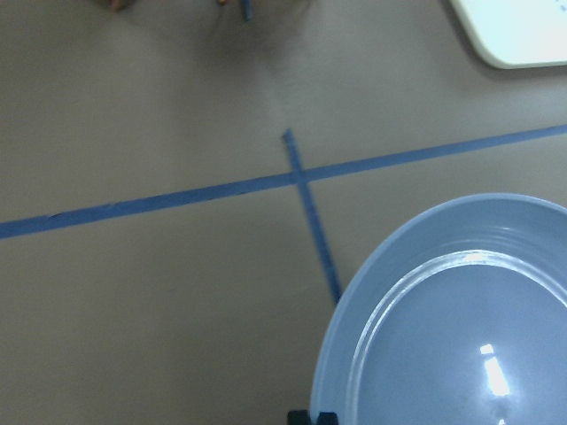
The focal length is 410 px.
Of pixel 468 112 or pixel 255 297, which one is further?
pixel 468 112

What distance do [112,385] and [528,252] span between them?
0.760 ft

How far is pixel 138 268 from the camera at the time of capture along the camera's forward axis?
0.250 m

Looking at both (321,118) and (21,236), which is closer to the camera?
(21,236)

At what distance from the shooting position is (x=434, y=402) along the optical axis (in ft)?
0.629

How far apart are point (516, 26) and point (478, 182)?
22.2cm

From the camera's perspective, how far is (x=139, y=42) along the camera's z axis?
0.996 ft

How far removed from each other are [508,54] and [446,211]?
0.332 m

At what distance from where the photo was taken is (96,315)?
235mm

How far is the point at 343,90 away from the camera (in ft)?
1.145

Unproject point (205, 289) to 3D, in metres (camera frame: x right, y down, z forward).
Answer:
(-0.049, 0.047, 0.257)

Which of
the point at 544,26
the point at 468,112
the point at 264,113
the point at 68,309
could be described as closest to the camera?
the point at 68,309

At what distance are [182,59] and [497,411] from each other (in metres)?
0.299

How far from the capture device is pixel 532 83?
1.420 feet

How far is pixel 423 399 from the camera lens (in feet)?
0.625

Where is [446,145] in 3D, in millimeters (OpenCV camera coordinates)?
(145, -62, 367)

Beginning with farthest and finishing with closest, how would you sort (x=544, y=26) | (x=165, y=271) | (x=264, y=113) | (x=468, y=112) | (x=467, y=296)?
(x=544, y=26) > (x=468, y=112) > (x=264, y=113) > (x=165, y=271) > (x=467, y=296)

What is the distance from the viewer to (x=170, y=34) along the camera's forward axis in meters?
0.315

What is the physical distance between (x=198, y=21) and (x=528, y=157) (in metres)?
0.325

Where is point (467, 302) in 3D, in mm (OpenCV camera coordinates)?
(91, 43, 204)

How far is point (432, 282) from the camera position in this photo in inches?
7.91

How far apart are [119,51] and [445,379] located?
29.4cm

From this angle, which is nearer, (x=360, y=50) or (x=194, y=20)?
(x=194, y=20)
